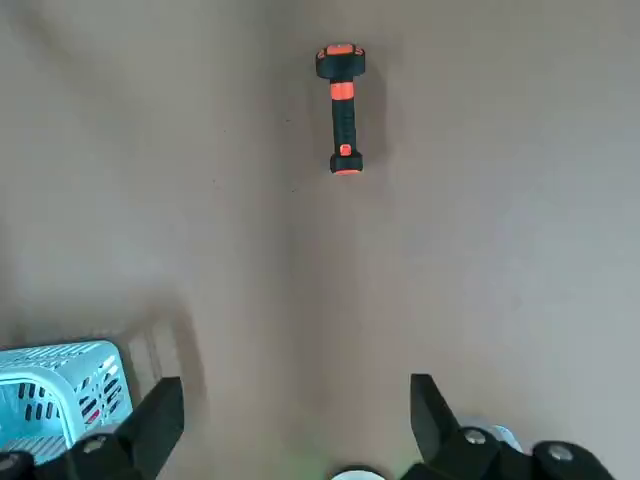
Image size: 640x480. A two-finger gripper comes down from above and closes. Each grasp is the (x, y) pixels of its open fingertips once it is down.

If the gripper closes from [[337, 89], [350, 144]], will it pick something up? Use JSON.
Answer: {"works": false, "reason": "too_narrow"}

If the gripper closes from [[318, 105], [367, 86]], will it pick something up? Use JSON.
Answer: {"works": true}

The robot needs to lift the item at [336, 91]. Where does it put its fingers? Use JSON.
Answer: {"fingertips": [[325, 112], [360, 111]]}

